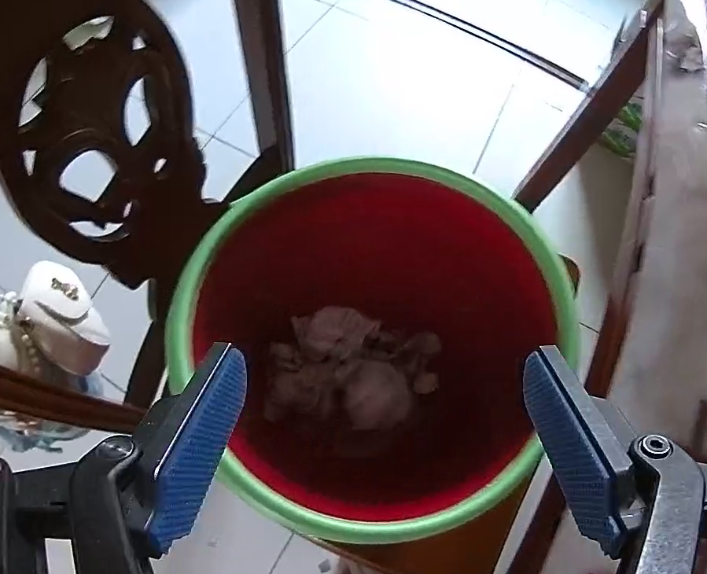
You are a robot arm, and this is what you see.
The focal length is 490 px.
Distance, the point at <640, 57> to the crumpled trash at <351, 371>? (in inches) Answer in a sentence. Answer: I get 25.0 inches.
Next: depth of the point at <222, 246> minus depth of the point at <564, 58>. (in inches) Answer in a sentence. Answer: Depth difference is -40.5 inches.
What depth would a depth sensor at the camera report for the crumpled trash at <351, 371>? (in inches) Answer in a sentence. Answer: It's roughly 17.5 inches from the lens.
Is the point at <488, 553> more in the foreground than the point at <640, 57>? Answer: Yes
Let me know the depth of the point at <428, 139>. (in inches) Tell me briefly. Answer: About 45.0 inches.
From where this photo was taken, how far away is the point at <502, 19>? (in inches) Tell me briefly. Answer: Around 53.2 inches.
